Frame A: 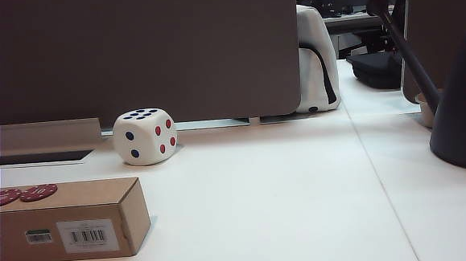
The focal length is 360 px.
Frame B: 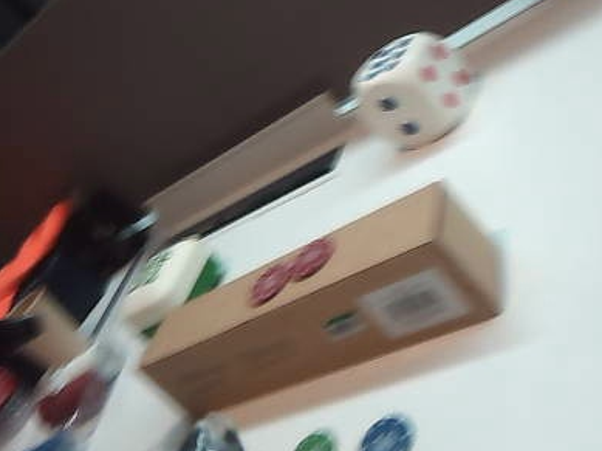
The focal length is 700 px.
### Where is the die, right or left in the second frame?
right

